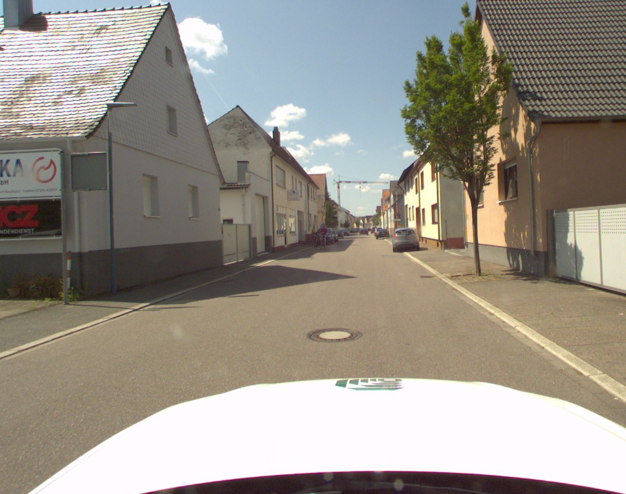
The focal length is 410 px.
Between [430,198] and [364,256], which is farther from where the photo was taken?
[430,198]

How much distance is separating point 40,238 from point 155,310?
4.00 meters

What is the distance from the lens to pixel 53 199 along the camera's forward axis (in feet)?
34.8

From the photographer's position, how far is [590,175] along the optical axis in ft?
32.3

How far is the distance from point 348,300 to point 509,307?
324cm

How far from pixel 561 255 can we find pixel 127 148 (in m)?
12.1

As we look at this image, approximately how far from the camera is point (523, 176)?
36.2ft

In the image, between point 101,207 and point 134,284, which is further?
point 134,284

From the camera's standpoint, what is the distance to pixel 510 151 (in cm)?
1187

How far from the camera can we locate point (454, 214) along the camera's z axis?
2318cm

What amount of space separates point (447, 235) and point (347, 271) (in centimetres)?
1103

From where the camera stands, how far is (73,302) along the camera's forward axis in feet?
32.5

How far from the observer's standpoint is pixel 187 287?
12.2m

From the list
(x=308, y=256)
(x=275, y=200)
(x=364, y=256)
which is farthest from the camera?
(x=275, y=200)

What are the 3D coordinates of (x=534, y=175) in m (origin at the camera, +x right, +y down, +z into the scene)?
(6.06, -1.92, 10.32)

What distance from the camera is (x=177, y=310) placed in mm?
8711

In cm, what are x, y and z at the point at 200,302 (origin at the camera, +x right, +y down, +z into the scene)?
(-242, 121, 956)

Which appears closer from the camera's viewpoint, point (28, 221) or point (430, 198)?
point (28, 221)

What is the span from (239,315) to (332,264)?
9.77m

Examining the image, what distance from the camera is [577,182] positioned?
991cm

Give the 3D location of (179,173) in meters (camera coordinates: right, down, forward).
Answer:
(-4.66, -2.63, 15.26)

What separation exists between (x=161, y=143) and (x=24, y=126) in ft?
11.9

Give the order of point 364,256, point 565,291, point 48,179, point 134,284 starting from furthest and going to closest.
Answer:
point 364,256 > point 134,284 > point 48,179 > point 565,291
